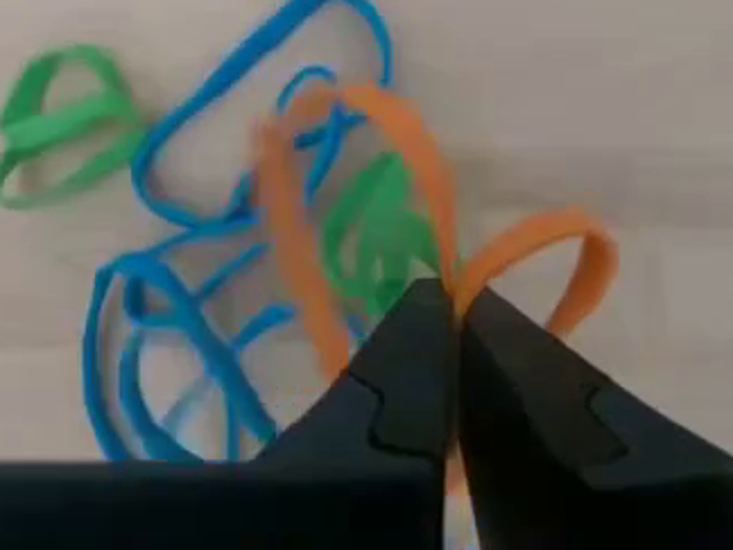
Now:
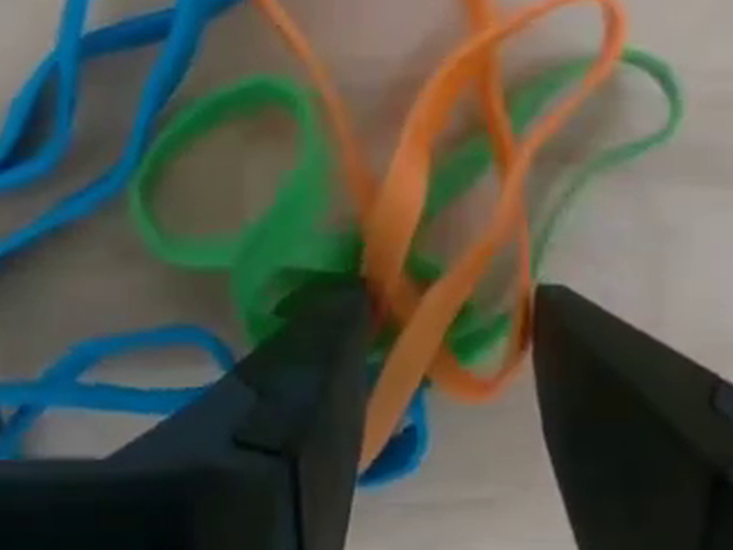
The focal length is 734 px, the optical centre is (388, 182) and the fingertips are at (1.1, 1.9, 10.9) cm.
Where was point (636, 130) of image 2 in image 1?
[631, 191]
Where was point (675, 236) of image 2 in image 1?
[665, 263]
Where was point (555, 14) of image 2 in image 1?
[560, 121]
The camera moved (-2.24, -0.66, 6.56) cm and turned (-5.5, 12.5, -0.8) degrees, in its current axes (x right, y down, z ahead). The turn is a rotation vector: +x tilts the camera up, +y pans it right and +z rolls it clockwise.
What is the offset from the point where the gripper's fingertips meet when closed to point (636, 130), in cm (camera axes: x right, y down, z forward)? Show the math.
Same point in image 1: (631, 191)
Lens distortion: small
Corrected for the turn = (631, 191) rotated by (5.5, -12.5, 0.8) degrees = (464, 123)
Disparity in x = 464 − 636 = -172 px
Pixels from centre = 464 − 388 = 76 px
Depth = (focal length × move right − pixels from centre × move ahead) ÷ disparity = (734 × (-2.24) − 76 × 6.56) ÷ (-172) = (-1644.16 − 498.56) ÷ (-172) = -2142.72 ÷ (-172) = 12.5 cm
Right of the camera = (x − centre x) × depth ÷ focal length = (636 − 388) × 12.5 ÷ 734 = 4.2 cm
Down from the camera = (y − centre y) × depth ÷ focal length = (130 − 182) × 12.5 ÷ 734 = -0.9 cm
From the fingertips = (right, down, depth) − fingertips = (4.2, -0.9, 12.5) − (1.1, 1.9, 10.9) = (3.1, -2.8, 1.6) cm
Between the fingers? no
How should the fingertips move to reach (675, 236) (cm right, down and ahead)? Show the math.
Same point in image 1: (665, 263)
Lens distortion: small
Corrected for the turn = (665, 263) rotated by (5.5, -12.5, 0.8) degrees = (492, 192)
Disparity in x = 492 − 675 = -183 px
Pixels from centre = 492 − 388 = 104 px
Depth = (focal length × move right − pixels from centre × move ahead) ÷ disparity = (734 × (-2.24) − 104 × 6.56) ÷ (-183) = (-1644.16 − 682.24) ÷ (-183) = -2326.4 ÷ (-183) = 12.7 cm
Right of the camera = (x − centre x) × depth ÷ focal length = (675 − 388) × 12.7 ÷ 734 = 5.0 cm
Down from the camera = (y − centre y) × depth ÷ focal length = (236 − 182) × 12.7 ÷ 734 = 0.9 cm
From the fingertips = (right, down, depth) − fingertips = (5.0, 0.9, 12.7) − (1.1, 1.9, 10.9) = (3.9, -1.0, 1.8) cm
Between the fingers? no
